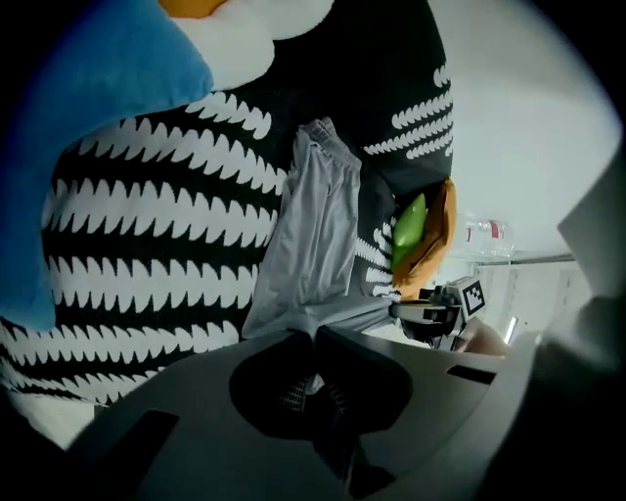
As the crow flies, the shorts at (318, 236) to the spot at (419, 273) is 444 millimetres.
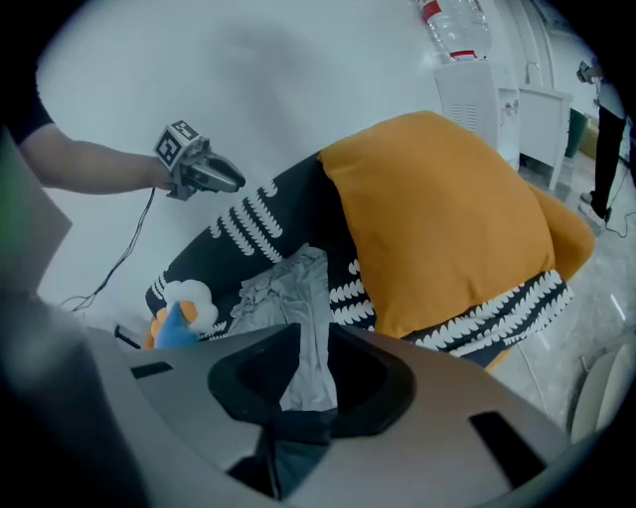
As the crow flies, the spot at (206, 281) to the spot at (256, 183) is 464 millimetres.
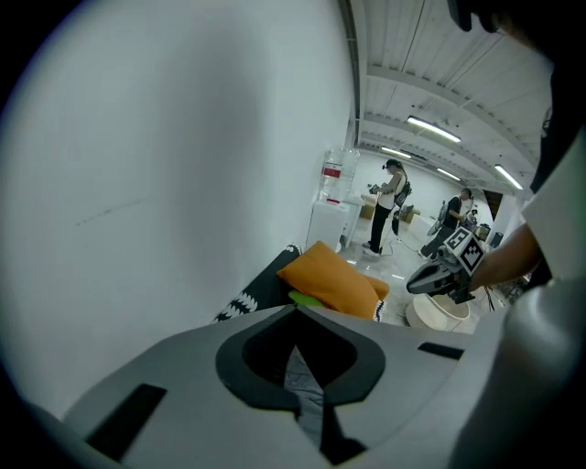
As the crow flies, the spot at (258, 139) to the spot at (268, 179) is 127 millimetres.
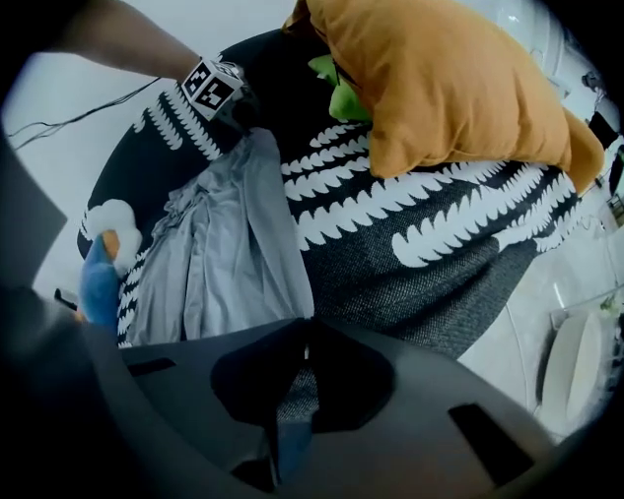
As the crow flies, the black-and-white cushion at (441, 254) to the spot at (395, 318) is 73 millimetres.
